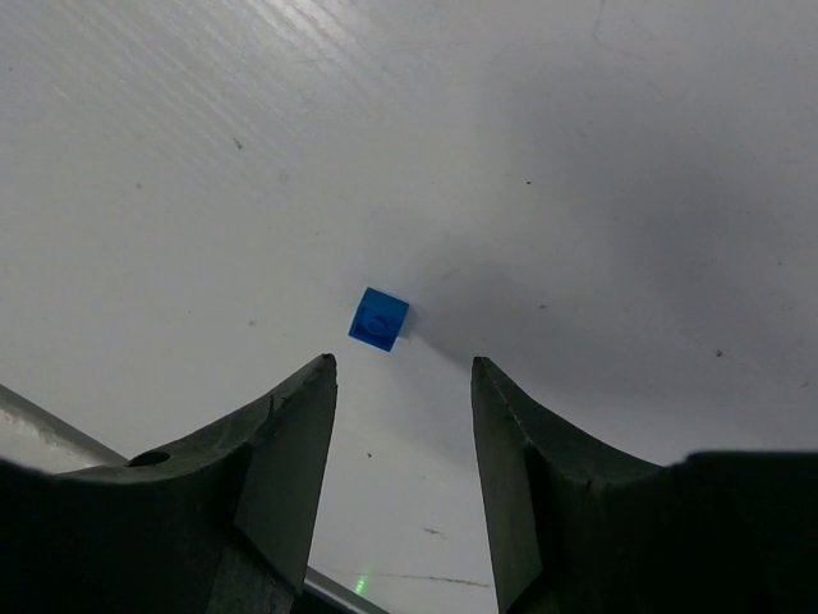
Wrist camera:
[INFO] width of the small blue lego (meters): 0.016
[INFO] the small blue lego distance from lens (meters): 0.168
